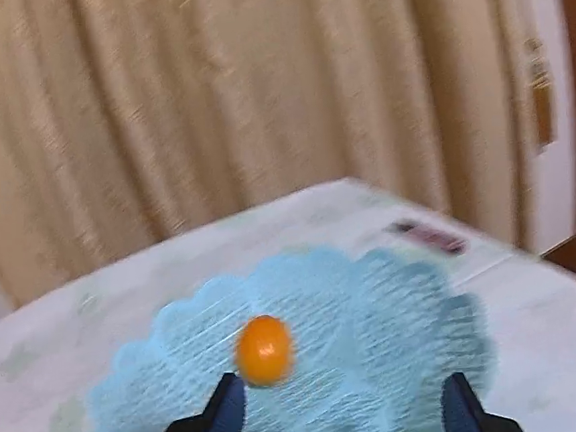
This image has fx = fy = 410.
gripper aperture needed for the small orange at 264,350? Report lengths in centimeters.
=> 3.6 centimeters.
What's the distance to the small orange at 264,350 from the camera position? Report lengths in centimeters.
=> 23.5 centimeters.
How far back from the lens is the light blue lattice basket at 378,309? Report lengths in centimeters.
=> 25.8 centimeters.
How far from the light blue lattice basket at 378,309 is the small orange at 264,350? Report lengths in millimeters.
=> 75 millimeters.
